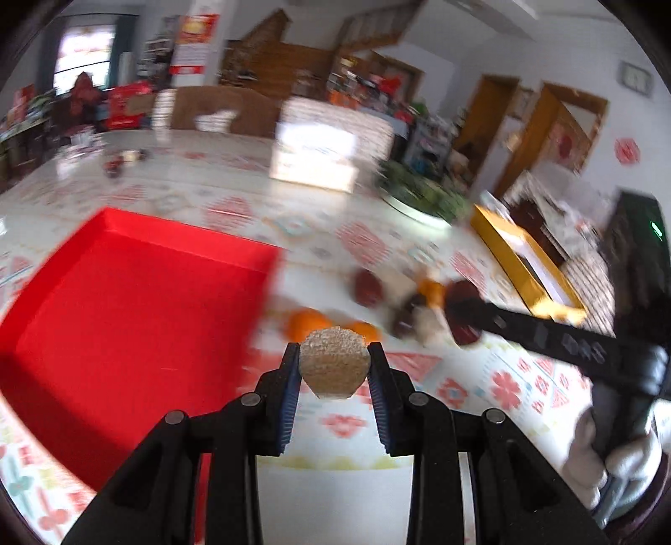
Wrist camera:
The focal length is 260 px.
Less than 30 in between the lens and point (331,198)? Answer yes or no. Yes
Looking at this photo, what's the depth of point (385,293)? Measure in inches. 10.0 in or so.
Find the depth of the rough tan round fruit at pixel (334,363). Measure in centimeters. About 10.6 cm.
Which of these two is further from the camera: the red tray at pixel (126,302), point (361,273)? That would be point (361,273).
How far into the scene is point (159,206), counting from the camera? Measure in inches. Roughly 11.2 in.
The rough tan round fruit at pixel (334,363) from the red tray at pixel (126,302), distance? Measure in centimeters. It comes to 19.7 cm.
